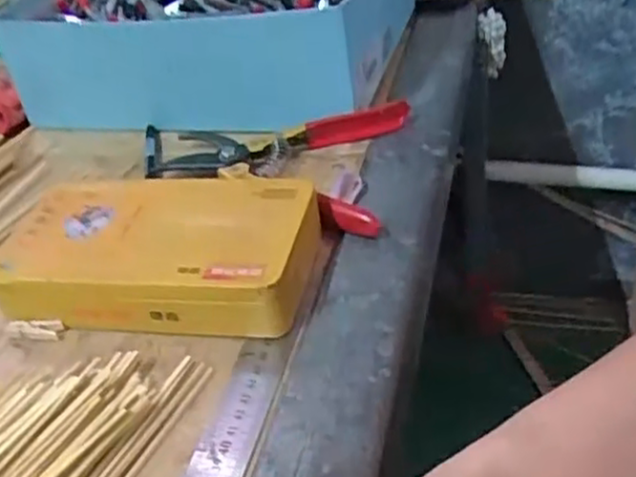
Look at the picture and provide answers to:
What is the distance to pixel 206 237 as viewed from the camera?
426mm

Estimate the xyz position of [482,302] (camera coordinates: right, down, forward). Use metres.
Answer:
(0.289, 0.114, 1.265)

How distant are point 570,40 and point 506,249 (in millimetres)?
345

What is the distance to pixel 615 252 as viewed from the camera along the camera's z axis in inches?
48.27

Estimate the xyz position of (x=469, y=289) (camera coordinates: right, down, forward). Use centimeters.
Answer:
(26.2, 8.9, 124.8)

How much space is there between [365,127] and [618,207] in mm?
788

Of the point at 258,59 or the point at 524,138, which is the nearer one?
the point at 258,59

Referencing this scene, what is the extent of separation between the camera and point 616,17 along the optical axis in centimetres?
103.3

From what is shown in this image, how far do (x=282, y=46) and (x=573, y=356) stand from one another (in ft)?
3.11

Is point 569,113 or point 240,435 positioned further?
point 569,113

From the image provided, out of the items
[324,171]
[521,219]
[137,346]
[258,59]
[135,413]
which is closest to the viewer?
[135,413]

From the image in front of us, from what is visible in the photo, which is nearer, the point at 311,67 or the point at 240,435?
the point at 240,435

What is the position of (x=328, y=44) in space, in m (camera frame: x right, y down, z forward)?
(0.008, -0.152, 0.571)

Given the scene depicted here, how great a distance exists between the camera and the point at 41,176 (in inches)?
22.35

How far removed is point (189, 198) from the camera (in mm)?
452

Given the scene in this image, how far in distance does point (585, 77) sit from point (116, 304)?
891 mm

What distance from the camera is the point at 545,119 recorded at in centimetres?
109.9

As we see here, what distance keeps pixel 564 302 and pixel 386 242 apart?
0.92m

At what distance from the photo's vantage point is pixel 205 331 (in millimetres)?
402

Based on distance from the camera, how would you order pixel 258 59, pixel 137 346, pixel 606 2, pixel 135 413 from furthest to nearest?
1. pixel 606 2
2. pixel 258 59
3. pixel 137 346
4. pixel 135 413

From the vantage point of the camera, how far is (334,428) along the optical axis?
339mm

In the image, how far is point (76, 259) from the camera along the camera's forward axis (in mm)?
416

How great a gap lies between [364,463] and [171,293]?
0.14m
